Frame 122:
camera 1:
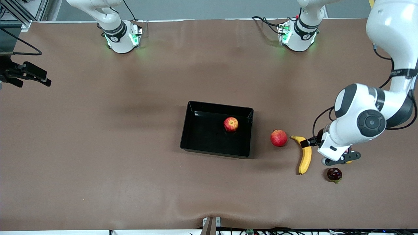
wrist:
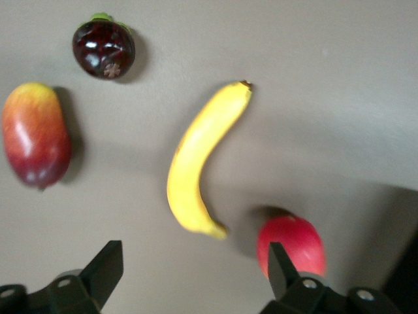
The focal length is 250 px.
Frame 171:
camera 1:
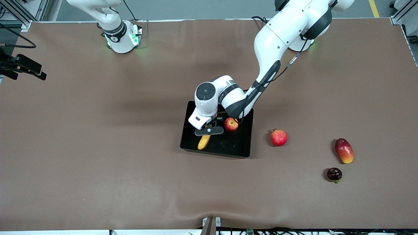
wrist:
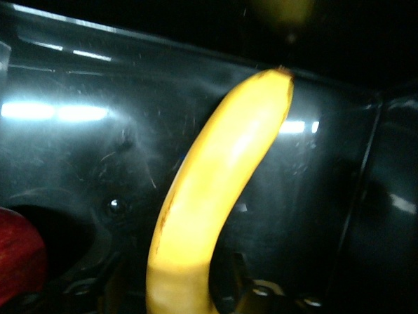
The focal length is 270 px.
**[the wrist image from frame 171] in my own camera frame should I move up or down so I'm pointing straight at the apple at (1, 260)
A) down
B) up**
B

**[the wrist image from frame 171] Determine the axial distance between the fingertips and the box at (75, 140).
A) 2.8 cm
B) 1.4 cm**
B

